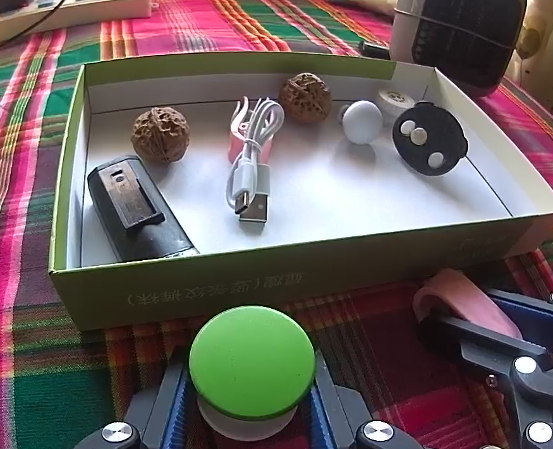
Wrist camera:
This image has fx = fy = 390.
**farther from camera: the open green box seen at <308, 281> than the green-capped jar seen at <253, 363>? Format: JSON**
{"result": true}

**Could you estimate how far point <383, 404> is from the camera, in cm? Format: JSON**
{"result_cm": 12.6}

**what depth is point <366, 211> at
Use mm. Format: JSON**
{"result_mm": 189}

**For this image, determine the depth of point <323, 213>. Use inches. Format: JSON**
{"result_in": 7.2}

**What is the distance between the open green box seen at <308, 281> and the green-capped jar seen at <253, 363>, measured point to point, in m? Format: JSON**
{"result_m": 0.043}

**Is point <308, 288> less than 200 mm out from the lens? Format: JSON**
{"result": true}

